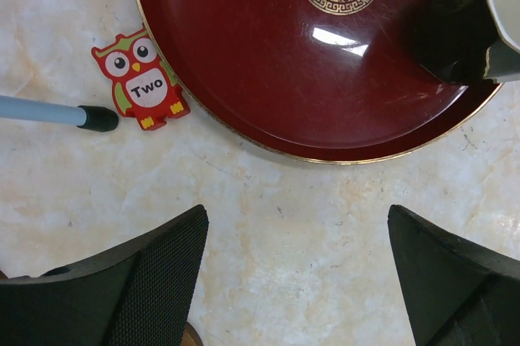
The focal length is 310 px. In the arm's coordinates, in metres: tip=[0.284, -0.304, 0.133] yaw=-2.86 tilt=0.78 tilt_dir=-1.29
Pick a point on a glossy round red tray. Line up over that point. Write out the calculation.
Glossy round red tray: pixel (275, 94)
Where the gripper would land: (297, 183)
Offset right in the image ≈ -0.017 m
Offset up in the image ≈ 0.073 m
Image right, in the arm's axes = (cos(yaw), sin(yaw)) = (cos(-2.86), sin(-2.86)) = (-0.961, -0.278)
Image up, in the arm's axes = (-sin(yaw), cos(yaw)) = (0.278, -0.961)
Move = offset right · image right + offset up · image up = -0.017 · (-0.961, -0.278) + 0.073 · (0.278, -0.961) = (0.037, -0.065) m
Goal = tip + move = (0.284, -0.304) + (0.037, -0.065) = (0.321, -0.369) m
Distance to move = √(0.037² + (-0.065)²) = 0.075 m
Already lined up (within 0.02 m)? 0.075 ≥ 0.02, so no
